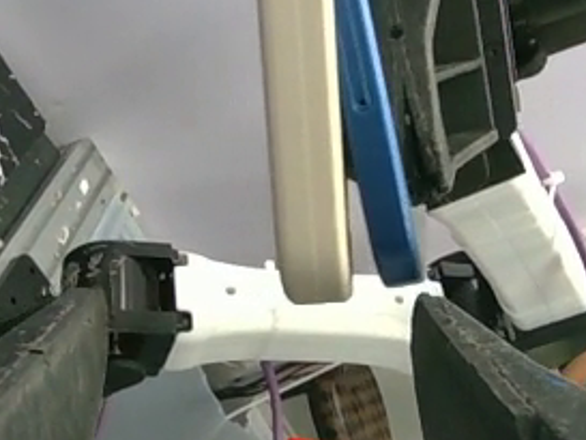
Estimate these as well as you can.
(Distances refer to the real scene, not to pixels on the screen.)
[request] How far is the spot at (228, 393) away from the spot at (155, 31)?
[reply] 39.0 cm.
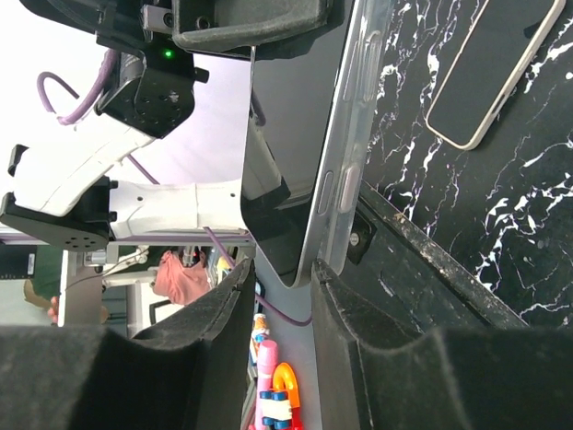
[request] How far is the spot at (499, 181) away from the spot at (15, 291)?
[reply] 363.5 cm.
